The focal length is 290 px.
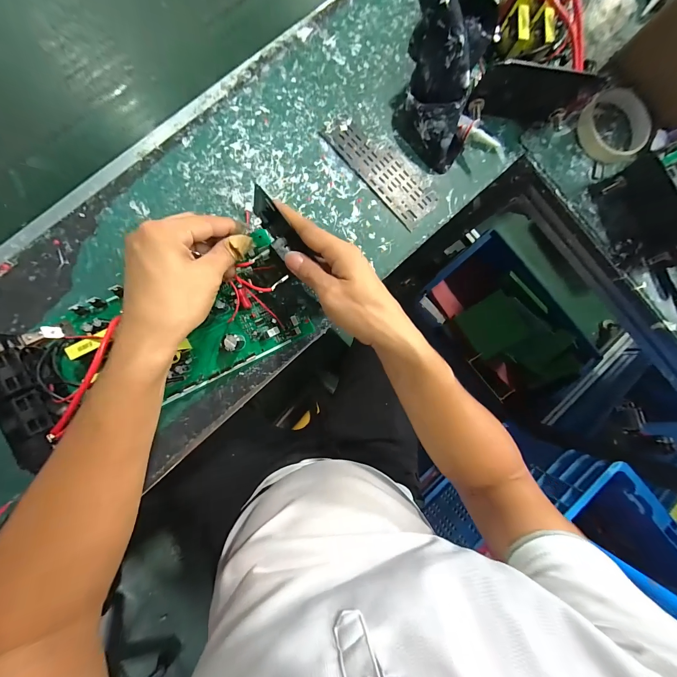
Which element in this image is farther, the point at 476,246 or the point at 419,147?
the point at 476,246

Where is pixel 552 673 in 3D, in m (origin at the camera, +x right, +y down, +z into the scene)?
(0.122, 0.191, 0.168)

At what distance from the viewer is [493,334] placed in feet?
3.028

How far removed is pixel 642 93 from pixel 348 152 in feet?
1.172

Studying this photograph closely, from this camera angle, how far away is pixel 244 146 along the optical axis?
332 millimetres

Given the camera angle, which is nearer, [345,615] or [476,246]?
[345,615]

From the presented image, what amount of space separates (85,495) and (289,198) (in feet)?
1.071

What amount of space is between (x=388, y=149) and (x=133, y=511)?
456mm

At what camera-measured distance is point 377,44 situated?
0.352 m

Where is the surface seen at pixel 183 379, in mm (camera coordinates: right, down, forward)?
(-167, 44, 315)

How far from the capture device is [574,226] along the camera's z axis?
386mm

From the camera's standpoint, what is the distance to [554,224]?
16.25 inches

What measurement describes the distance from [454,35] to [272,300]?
0.320m

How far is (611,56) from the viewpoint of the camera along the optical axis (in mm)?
386

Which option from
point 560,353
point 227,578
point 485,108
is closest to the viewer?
point 227,578

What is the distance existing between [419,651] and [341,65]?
1.772 ft

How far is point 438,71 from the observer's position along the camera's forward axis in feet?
1.014

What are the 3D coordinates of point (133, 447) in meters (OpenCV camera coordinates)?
(-0.160, 0.085, 0.230)

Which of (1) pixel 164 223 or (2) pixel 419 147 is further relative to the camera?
(2) pixel 419 147

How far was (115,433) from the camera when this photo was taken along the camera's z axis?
8.33 inches

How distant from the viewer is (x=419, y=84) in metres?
0.326

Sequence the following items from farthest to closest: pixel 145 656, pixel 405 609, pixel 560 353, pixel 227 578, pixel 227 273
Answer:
pixel 145 656
pixel 560 353
pixel 227 578
pixel 227 273
pixel 405 609

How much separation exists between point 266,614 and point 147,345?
242 mm
